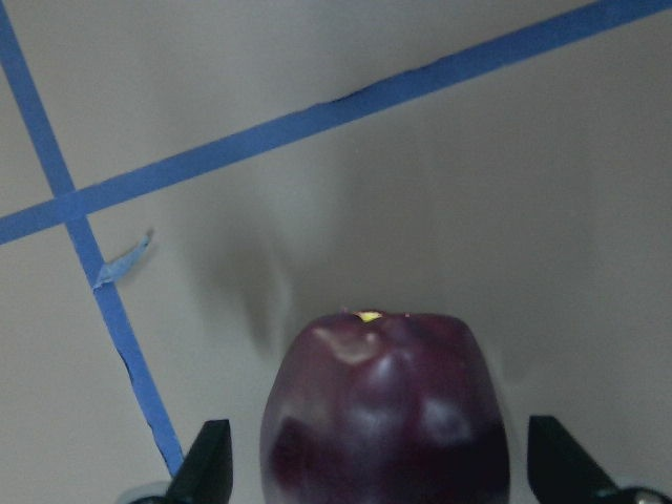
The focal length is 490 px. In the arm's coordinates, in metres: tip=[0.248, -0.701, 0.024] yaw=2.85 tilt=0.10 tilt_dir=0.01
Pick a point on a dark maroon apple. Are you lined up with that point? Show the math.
Dark maroon apple: at (383, 410)
Going straight down, the gripper lands at: (376, 428)
Error right in the picture ≈ 0.003 m
Error up in the picture ≈ 0.014 m
Picture right, in the arm's axes = (cos(yaw), sin(yaw)) = (cos(2.85), sin(2.85)) = (-0.958, 0.287)
Picture up, in the arm's axes = (-sin(yaw), cos(yaw)) = (-0.287, -0.958)
Move = error right × picture right + error up × picture up = 0.003 × (-0.958, 0.287) + 0.014 × (-0.287, -0.958) = (-0.007, -0.013) m
New position = tip + move = (0.248, -0.701) + (-0.007, -0.013) = (0.241, -0.714) m
Length of the move = √((-0.007)² + (-0.013)²) = 0.015 m
Lined up (within 0.02 m)? 0.015 < 0.02, so yes
